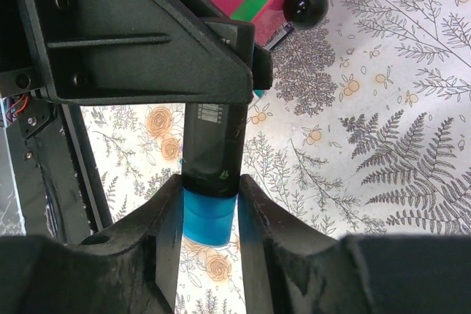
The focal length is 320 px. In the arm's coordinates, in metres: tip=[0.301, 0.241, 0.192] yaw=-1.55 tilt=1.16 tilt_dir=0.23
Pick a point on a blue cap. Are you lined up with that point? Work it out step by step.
Blue cap: pixel (208, 211)
Going straight down, the gripper lands at: (210, 181)
Offset right in the picture ≈ 0.001 m
Offset up in the picture ≈ -0.014 m
Picture right, in the arm's axes = (cos(yaw), sin(yaw)) = (cos(-1.55), sin(-1.55)) = (0.021, -1.000)
Picture up, in the arm's axes = (-sin(yaw), cos(yaw)) = (1.000, 0.021)
Move = offset right × picture right + offset up × picture up = 0.001 × (0.021, -1.000) + (-0.014) × (1.000, 0.021) = (-0.014, -0.001) m
New position = tip + move = (0.301, 0.241) + (-0.014, -0.001) = (0.287, 0.240) m
Length of the move = √((-0.014)² + (-0.001)²) = 0.014 m
Lined up (within 0.02 m)? 0.014 < 0.02, so yes
